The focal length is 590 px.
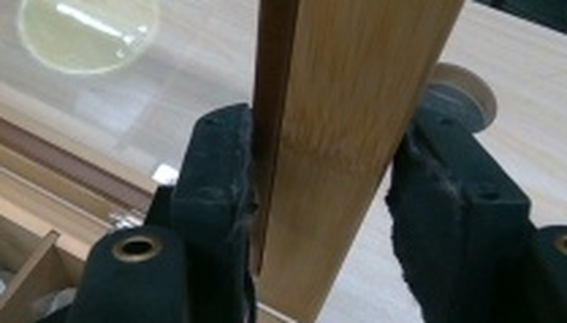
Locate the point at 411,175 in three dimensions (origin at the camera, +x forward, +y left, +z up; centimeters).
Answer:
(8.6, -1.8, -0.2)

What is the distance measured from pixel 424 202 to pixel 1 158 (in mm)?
149

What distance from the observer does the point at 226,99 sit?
1.002ft

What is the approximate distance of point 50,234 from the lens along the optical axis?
17.6 centimetres

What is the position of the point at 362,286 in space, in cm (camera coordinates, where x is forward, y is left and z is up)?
(25.9, -3.4, -5.3)

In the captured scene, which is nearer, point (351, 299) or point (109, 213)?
point (109, 213)

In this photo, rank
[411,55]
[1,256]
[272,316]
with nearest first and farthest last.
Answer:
[411,55] < [272,316] < [1,256]

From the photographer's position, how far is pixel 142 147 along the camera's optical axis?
28.4 cm

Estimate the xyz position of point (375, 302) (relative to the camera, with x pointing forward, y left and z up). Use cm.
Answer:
(25.6, -3.9, -5.9)

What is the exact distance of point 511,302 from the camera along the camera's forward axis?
0.077m

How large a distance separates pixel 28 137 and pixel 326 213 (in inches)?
4.89

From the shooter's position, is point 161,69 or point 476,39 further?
point 476,39

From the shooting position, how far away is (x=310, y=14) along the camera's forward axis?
0.065 meters

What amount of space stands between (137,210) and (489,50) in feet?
0.823

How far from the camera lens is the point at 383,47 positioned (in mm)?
65

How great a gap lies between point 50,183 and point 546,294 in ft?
0.504

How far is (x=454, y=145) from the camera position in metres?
0.085

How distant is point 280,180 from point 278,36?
0.084 ft

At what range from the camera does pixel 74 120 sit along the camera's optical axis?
0.288 meters

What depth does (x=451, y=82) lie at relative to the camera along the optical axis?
0.339m

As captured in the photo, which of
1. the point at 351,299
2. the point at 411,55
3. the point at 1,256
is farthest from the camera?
the point at 351,299

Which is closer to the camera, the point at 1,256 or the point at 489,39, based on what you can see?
the point at 1,256

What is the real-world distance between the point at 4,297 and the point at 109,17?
0.665 feet
